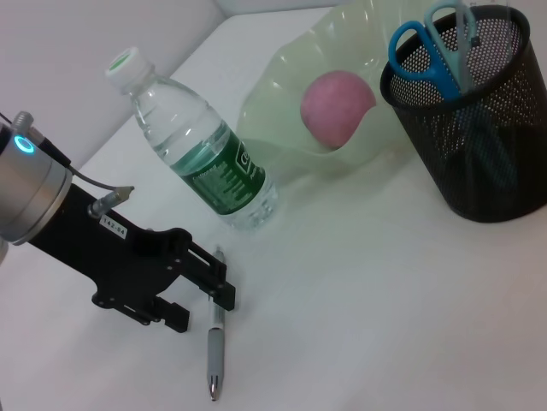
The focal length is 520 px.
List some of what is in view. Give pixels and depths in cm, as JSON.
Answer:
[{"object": "bottle", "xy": [195, 148], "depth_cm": 40.7}, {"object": "peach", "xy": [335, 108], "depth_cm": 42.8}, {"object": "scissors", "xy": [425, 53], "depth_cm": 32.1}, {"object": "pen", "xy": [214, 343], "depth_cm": 38.8}]

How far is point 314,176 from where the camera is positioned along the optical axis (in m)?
0.466

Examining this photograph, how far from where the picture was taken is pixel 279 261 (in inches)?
16.49

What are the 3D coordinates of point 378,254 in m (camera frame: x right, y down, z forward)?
(0.070, 0.034, 0.365)

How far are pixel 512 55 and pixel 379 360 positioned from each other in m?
0.191

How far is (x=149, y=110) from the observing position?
396 mm

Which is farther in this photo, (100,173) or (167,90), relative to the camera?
(100,173)

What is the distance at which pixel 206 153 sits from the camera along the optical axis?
411 millimetres

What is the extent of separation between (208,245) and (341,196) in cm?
14.2

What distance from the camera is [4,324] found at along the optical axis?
24.57 inches

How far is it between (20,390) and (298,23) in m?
0.552

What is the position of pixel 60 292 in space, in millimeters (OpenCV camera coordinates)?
(-251, 98, 599)

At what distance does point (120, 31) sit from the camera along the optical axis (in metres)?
0.828

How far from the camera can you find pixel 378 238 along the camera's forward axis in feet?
1.230

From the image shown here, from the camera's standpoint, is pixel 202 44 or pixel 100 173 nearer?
pixel 100 173

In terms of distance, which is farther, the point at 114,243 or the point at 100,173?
the point at 100,173

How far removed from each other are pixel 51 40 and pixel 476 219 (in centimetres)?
68.9

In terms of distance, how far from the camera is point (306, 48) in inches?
20.80
